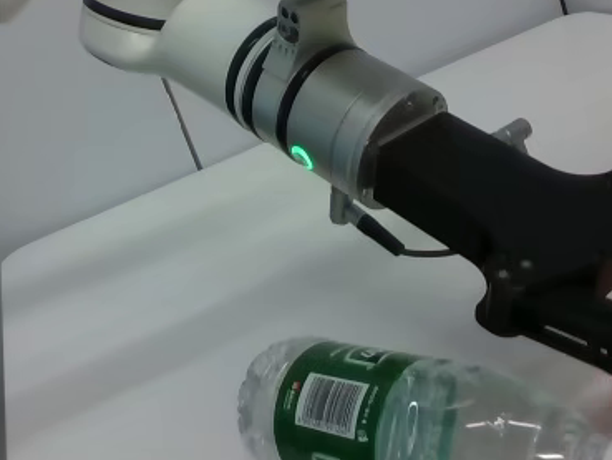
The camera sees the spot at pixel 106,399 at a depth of 58.4 centimetres.
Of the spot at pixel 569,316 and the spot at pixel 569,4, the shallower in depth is the spot at pixel 569,316.
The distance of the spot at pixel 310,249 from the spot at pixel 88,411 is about 18.8 centimetres.
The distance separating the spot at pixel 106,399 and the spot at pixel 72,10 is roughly 40.3 centimetres.
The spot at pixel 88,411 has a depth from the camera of 57.9 centimetres.
